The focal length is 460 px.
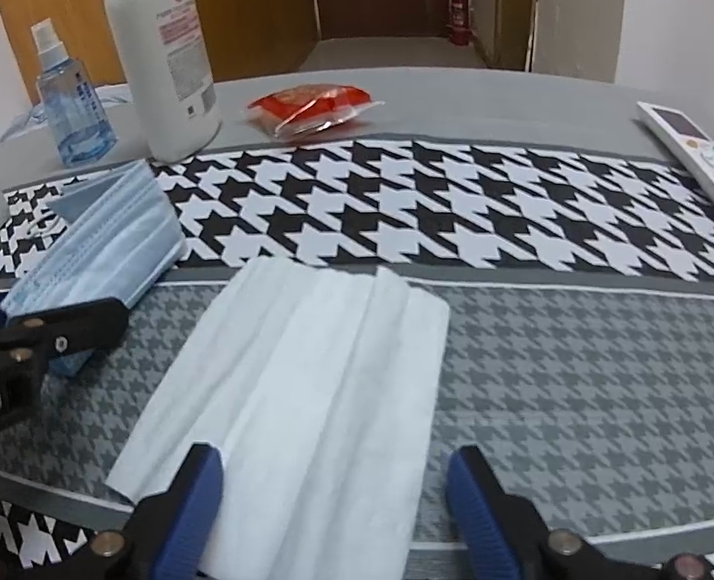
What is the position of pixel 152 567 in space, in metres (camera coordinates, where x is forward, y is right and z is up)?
(0.065, -0.036, -0.049)

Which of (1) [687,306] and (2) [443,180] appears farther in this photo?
(2) [443,180]

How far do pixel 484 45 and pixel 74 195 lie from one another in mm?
3049

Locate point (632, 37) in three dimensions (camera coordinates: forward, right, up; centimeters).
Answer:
(89.9, 71.4, 66.9)

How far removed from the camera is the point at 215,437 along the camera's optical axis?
132 millimetres

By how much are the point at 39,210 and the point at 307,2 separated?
336.1 centimetres

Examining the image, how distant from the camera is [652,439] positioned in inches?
4.97

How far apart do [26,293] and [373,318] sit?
13.6 cm

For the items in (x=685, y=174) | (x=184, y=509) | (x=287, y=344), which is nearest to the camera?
(x=184, y=509)

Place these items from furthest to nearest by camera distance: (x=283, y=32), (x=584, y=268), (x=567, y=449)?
(x=283, y=32), (x=584, y=268), (x=567, y=449)

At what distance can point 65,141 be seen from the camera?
0.30m

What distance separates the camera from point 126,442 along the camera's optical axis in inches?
5.32

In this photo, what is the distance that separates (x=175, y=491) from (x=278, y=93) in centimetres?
28.6

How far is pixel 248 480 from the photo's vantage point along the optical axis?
12.1cm

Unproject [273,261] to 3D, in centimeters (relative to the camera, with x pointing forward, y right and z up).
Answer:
(19.4, -3.6, 1.3)

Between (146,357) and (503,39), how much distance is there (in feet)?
8.93

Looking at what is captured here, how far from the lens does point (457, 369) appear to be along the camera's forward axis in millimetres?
154

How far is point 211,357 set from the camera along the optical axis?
0.517 ft

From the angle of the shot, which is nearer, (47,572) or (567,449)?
(47,572)

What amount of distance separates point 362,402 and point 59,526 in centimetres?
11.3

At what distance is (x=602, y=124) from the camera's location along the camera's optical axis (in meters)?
0.30

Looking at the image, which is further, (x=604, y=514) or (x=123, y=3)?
(x=123, y=3)

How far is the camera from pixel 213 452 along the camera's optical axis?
11.0 cm
